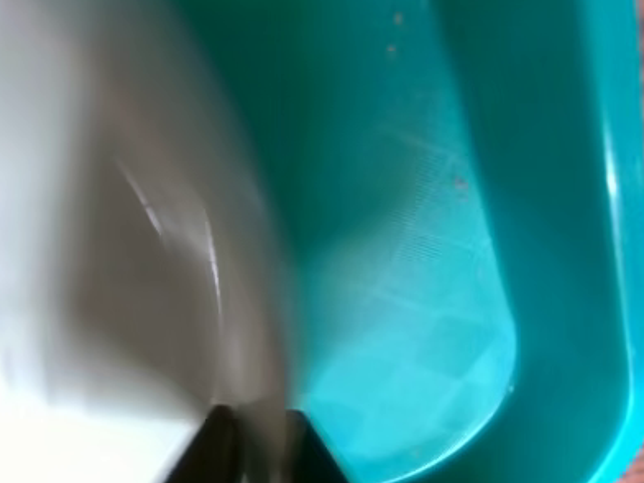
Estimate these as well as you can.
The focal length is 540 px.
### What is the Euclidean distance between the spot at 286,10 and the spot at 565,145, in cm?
4 cm

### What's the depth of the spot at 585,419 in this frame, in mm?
93 mm

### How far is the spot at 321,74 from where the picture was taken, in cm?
7 cm

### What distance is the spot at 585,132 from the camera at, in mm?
65 mm

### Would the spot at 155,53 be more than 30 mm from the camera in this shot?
yes

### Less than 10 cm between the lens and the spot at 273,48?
yes

